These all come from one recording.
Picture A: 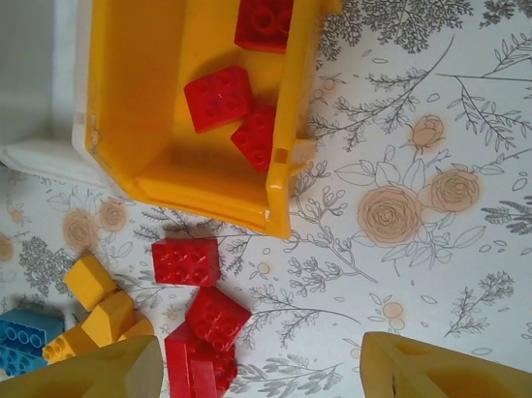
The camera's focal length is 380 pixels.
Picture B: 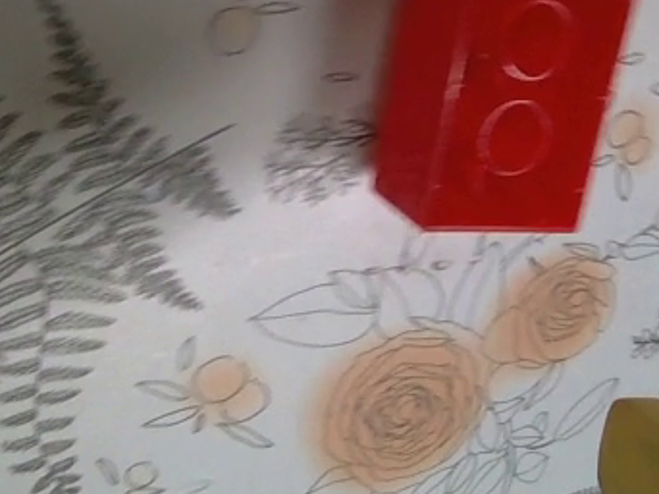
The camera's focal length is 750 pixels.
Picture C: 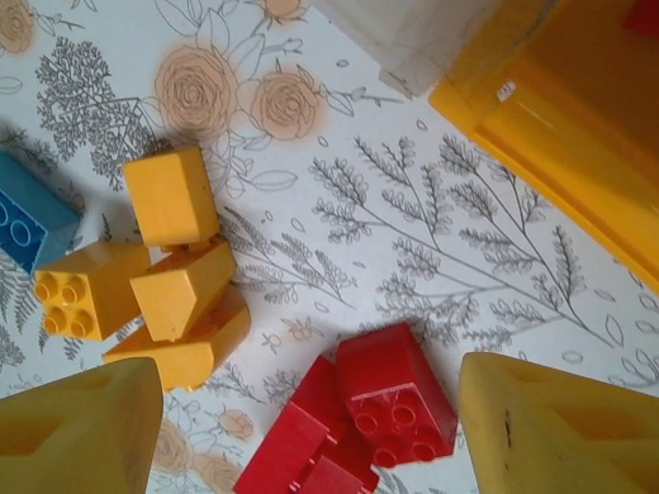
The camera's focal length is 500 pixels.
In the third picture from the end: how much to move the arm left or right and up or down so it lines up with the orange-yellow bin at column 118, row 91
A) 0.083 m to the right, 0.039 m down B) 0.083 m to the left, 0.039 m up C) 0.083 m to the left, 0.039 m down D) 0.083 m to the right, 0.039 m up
B) 0.083 m to the left, 0.039 m up

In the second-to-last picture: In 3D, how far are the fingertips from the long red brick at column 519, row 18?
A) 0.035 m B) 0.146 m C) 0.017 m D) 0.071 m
D) 0.071 m

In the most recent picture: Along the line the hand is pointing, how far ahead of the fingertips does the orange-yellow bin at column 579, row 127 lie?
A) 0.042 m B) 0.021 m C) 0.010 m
A) 0.042 m

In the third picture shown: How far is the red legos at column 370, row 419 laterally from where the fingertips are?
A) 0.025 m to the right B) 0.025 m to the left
A) 0.025 m to the right

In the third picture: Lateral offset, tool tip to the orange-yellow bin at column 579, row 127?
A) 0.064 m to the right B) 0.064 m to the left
A) 0.064 m to the right

